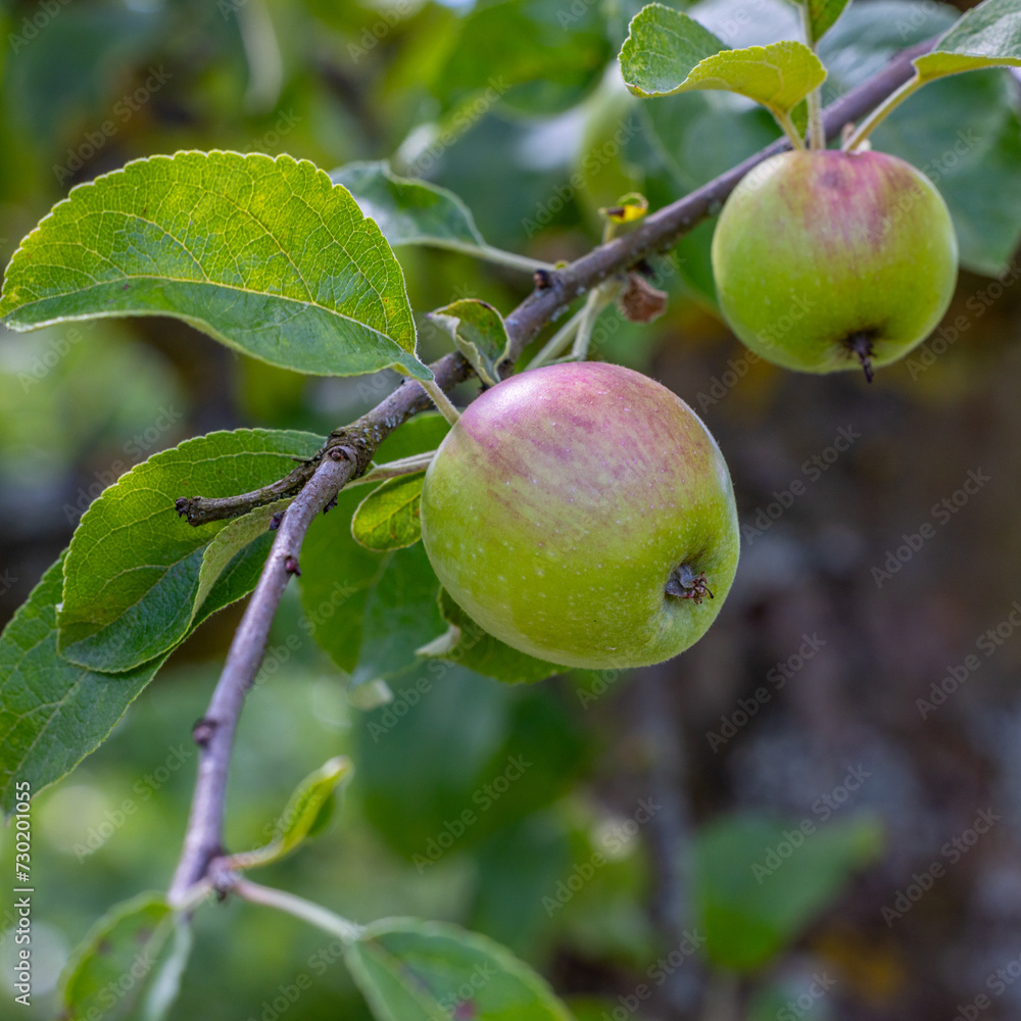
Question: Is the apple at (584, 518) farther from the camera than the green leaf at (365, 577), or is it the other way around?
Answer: green leaf

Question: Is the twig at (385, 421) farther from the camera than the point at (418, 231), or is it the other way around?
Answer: point at (418, 231)

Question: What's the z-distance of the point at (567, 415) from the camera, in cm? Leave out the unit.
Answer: 25.6

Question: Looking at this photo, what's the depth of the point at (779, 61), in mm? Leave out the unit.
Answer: 277

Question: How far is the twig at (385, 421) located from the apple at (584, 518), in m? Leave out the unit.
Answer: 0.040

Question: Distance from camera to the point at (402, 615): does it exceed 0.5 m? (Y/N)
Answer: N.

